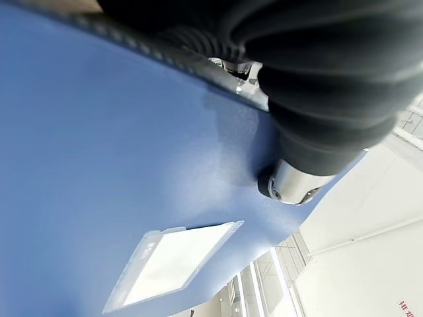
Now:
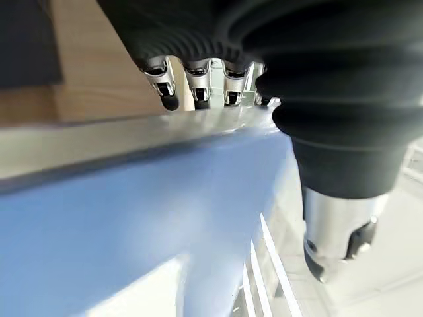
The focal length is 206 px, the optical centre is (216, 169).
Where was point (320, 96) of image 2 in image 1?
on the gripper
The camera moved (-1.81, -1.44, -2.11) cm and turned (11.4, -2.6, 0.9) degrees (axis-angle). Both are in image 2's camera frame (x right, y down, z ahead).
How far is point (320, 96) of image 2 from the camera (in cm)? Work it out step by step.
Match in image 1: it moves with the camera, so can't triangulate
Estimated depth ~ 4.9 cm
